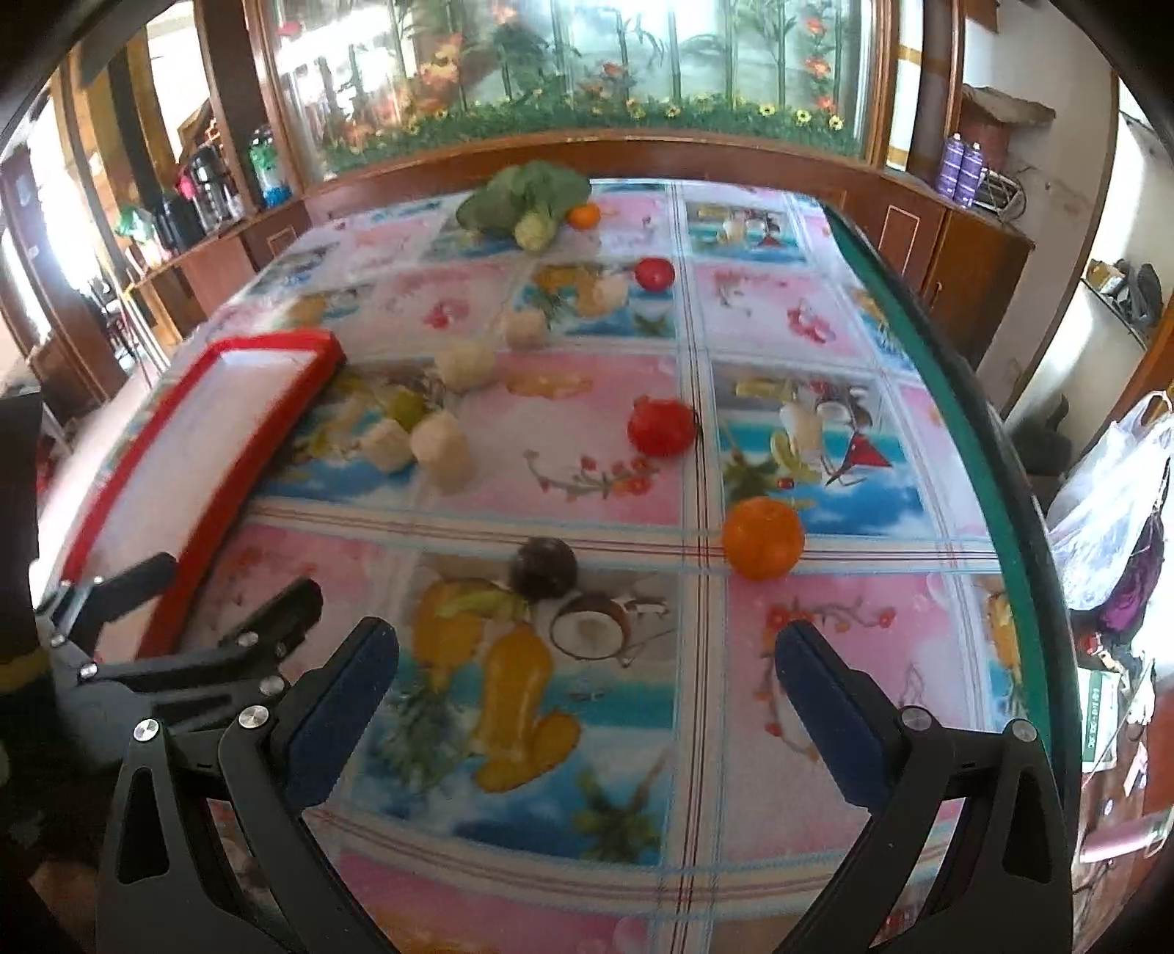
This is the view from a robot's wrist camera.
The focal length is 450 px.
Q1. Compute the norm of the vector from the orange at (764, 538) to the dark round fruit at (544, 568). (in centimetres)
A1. roughly 9.0 centimetres

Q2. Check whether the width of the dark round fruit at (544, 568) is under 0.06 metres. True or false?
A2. true

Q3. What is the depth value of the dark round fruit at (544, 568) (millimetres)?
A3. roughly 180 millimetres

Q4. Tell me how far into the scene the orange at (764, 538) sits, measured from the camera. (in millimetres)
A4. roughly 171 millimetres

